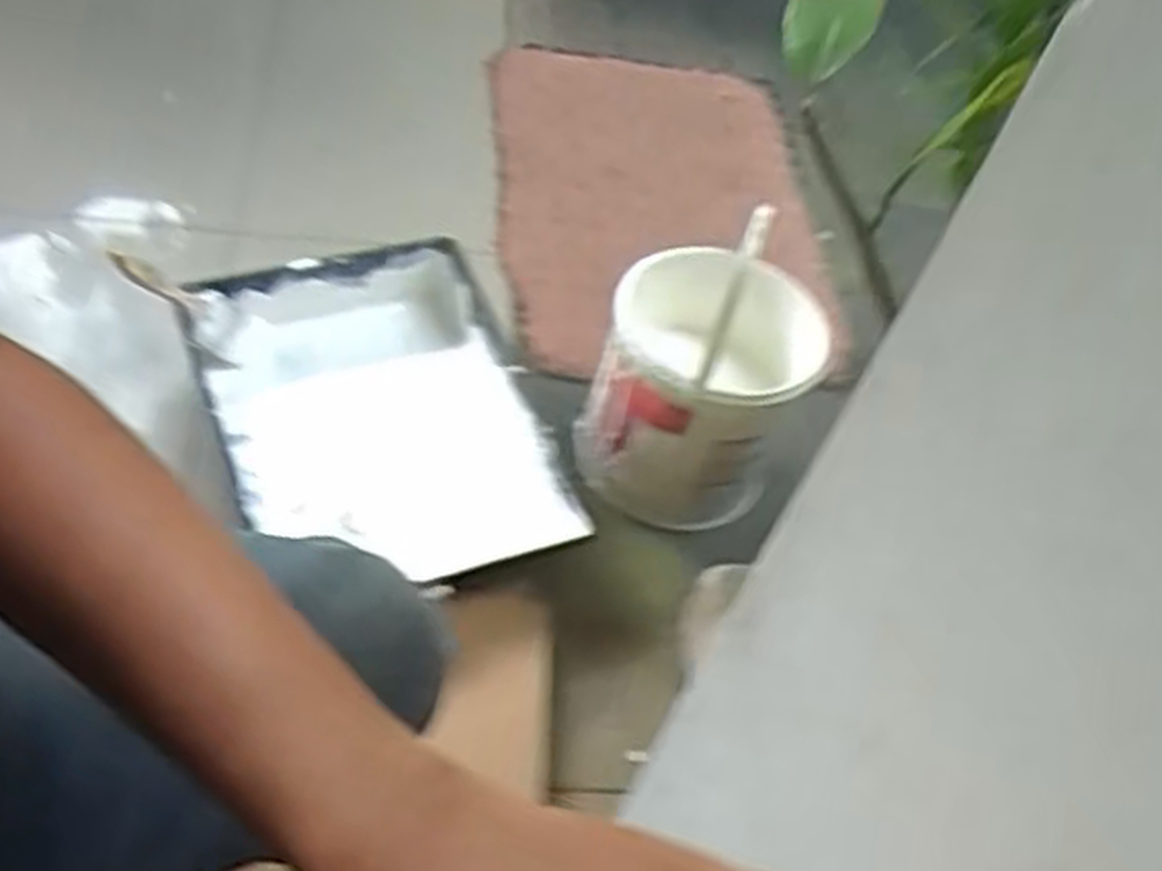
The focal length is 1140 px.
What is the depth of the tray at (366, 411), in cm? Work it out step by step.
Edges: (336, 255), (435, 582)
Actual size ≈ 30.9 cm
Apparent size = sqrt((435 - 336)^2 + (582 - 255)^2) = 342 px
Distance from the camera = focal length * actual size / apparent size = 1140 * 30.9 / 342 = 103.0 cm
